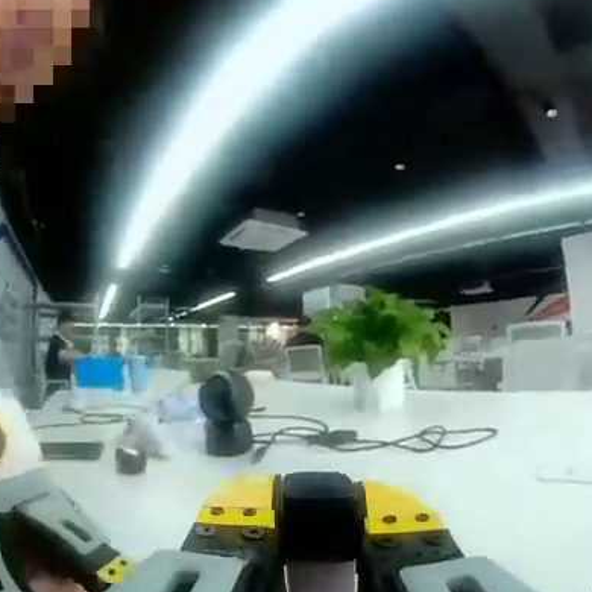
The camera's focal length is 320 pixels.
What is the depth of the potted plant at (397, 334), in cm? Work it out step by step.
Actual size ≈ 28.4 cm
Endpoints: (342, 371), (433, 310)
Apparent size = √((433 − 342)² + (371 − 310)²) = 110 px
Depth = focal length × actual size ÷ apparent size = 320 × 28.4 ÷ 110 = 82.6 cm
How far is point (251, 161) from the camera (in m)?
2.851
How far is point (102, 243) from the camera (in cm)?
387.4
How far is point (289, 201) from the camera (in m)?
3.638
